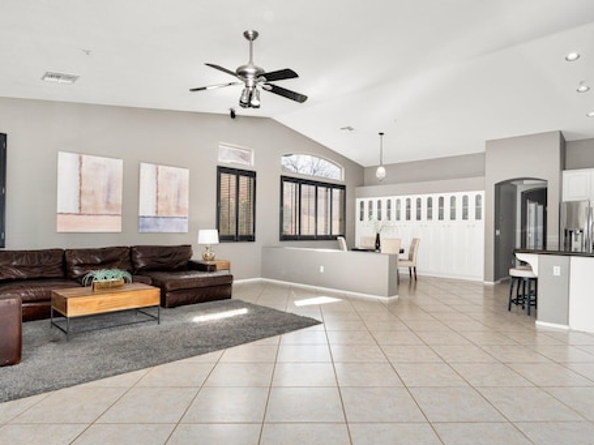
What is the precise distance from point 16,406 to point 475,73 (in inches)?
251

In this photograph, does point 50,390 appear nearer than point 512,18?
Yes

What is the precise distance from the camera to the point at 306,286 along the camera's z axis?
7220 millimetres

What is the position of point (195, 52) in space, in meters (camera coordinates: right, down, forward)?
(-1.16, -1.95, 4.45)

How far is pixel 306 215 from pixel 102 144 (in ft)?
15.1

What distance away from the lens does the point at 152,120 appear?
22.1 feet

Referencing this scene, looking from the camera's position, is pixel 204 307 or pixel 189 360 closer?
pixel 189 360

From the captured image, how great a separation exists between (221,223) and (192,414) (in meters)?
5.34

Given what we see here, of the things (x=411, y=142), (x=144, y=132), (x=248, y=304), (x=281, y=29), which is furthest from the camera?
(x=411, y=142)

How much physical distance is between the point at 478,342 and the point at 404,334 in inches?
29.7

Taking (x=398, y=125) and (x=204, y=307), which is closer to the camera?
(x=204, y=307)

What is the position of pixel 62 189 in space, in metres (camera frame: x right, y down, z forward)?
(-3.48, -0.48, 5.83)

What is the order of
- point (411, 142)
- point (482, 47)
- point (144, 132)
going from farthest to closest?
point (411, 142) > point (144, 132) > point (482, 47)

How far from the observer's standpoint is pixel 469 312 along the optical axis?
5.16 meters

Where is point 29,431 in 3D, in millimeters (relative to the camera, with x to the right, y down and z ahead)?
(-1516, 1190, 2207)

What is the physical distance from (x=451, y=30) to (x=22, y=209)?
6093mm

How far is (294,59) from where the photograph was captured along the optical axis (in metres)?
4.78

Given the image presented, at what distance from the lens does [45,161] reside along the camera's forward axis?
5.73 metres

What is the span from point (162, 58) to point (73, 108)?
2309 millimetres

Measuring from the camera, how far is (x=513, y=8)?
384 cm

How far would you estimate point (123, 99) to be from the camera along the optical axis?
19.9 ft

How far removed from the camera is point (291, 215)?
8902 millimetres

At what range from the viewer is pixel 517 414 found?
91.2 inches
